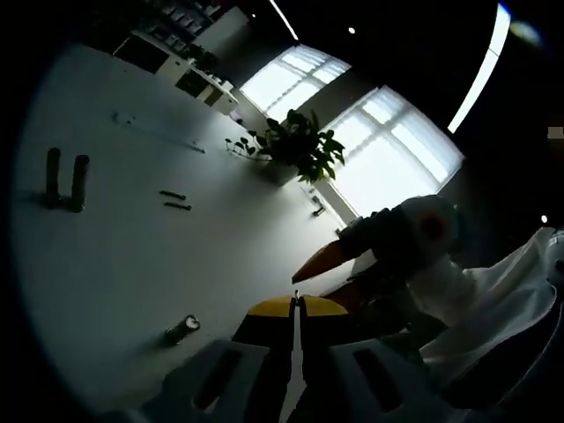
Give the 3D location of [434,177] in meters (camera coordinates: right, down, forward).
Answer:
(1.917, -0.510, 1.966)

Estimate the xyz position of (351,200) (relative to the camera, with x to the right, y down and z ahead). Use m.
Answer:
(0.774, -0.197, 2.429)

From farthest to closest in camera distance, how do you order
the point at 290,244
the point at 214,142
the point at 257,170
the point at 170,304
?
the point at 257,170, the point at 214,142, the point at 290,244, the point at 170,304

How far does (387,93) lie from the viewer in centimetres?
220.5

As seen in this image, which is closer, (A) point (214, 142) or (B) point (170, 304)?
(B) point (170, 304)

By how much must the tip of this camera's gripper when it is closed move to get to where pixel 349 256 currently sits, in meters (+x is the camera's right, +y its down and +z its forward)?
(0.048, -0.020, 0.048)

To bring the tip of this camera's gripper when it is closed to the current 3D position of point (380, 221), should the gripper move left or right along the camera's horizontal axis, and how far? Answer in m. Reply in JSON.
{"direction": "right", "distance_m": 0.089}

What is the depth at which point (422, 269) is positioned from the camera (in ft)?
0.530

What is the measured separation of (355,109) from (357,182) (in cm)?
117.8

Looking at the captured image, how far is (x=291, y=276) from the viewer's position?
40.8 centimetres

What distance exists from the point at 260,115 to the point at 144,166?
338.4 centimetres

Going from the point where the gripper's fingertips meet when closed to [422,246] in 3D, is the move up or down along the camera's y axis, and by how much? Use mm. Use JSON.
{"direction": "up", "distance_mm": 27}

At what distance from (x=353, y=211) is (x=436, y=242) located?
2310mm

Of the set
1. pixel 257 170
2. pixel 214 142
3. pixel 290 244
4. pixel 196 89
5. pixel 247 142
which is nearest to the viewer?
pixel 290 244

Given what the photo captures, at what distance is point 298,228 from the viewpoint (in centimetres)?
66.9

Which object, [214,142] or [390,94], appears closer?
[214,142]

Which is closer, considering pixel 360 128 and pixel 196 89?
pixel 360 128

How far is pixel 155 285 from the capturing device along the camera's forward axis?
0.518ft

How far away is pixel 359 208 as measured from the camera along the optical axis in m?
2.383

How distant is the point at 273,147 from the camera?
748 mm

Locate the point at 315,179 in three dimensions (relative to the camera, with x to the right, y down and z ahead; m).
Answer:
(0.106, -0.170, 0.871)

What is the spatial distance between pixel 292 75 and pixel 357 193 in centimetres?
269.2

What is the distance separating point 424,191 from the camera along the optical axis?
203.0 cm

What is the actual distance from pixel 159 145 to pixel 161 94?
394 mm

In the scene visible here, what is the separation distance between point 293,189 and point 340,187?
159.1cm

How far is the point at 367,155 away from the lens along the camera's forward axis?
2354mm

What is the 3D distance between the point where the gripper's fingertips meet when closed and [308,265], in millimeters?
39
